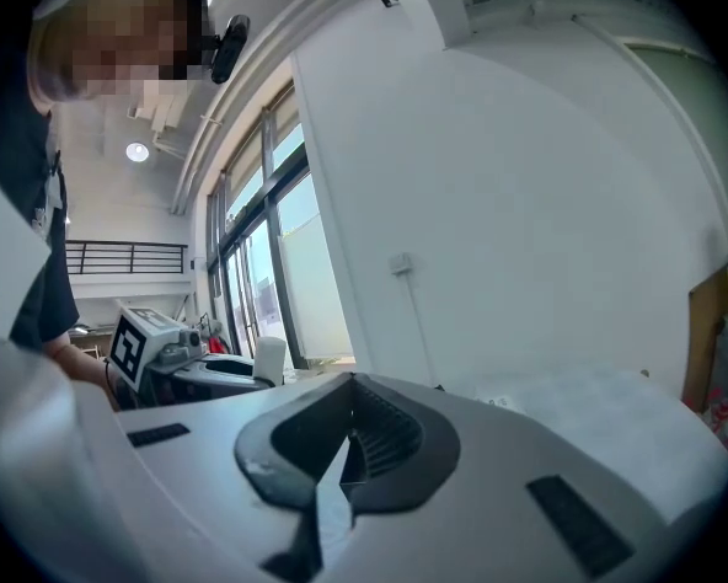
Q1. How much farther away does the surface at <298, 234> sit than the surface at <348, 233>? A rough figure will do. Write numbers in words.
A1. seven hundred sixteen millimetres

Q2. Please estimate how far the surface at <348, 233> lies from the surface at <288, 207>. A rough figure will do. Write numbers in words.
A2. one thousand two hundred seventy-three millimetres

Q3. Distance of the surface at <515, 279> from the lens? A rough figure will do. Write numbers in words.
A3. six hundred four millimetres

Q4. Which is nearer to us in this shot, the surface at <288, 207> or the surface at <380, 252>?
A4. the surface at <380, 252>

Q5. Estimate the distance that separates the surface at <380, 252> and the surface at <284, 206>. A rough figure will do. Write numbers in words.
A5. one thousand five hundred seventy-nine millimetres

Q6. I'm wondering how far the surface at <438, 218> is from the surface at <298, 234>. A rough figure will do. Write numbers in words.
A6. one thousand three hundred eighty-nine millimetres

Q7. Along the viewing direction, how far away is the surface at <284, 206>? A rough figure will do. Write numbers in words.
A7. one thousand eight hundred seventy-six millimetres

